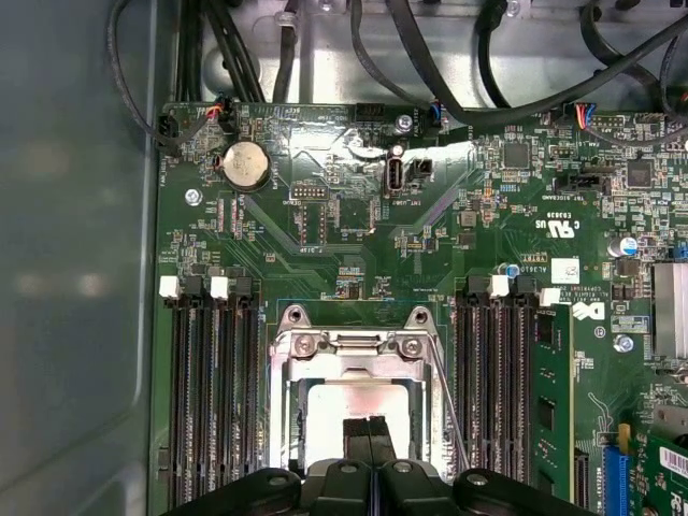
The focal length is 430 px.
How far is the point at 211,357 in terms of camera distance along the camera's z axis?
18.5 centimetres

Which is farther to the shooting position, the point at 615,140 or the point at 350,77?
the point at 350,77

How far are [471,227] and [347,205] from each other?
0.06 metres

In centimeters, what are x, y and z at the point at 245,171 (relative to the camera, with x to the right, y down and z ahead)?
(-4.2, -4.0, 18.6)

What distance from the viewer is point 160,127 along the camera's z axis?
18.5 cm

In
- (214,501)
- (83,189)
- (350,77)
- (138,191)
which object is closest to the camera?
(214,501)

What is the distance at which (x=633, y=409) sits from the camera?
191 mm

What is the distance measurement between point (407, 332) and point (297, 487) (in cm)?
9.6

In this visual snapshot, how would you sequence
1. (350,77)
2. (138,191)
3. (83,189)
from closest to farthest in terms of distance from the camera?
(83,189) → (138,191) → (350,77)

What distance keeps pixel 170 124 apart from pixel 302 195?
0.210 feet

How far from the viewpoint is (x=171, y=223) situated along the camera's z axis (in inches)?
7.50

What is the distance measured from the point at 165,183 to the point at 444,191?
126 millimetres

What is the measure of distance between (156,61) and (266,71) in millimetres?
51

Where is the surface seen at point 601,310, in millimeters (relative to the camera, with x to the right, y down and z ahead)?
(118, 22, 193)

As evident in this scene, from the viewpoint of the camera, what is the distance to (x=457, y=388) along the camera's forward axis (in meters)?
0.19

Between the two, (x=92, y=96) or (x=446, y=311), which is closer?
(x=92, y=96)

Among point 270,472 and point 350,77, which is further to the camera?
point 350,77

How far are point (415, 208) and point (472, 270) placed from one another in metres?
0.04

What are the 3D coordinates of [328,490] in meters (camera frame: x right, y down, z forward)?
(-0.003, 0.051, 0.094)

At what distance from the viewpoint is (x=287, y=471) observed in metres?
0.10

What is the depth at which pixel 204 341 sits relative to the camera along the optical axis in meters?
0.18

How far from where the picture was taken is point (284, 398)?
18.6 cm

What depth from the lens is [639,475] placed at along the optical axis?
173 millimetres
